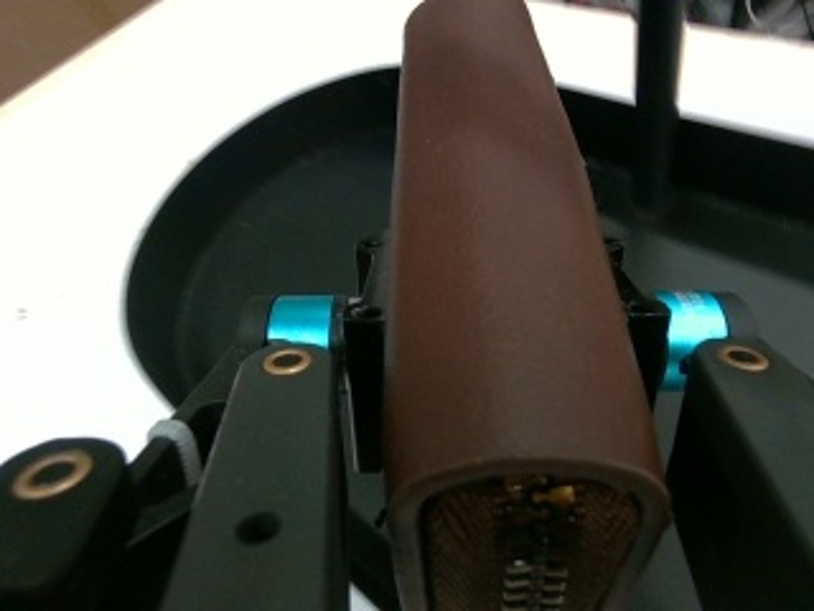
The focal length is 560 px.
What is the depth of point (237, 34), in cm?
33.8
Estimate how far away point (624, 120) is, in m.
0.170
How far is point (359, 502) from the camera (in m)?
0.139
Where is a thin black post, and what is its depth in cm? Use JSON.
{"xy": [662, 105], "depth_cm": 14.9}
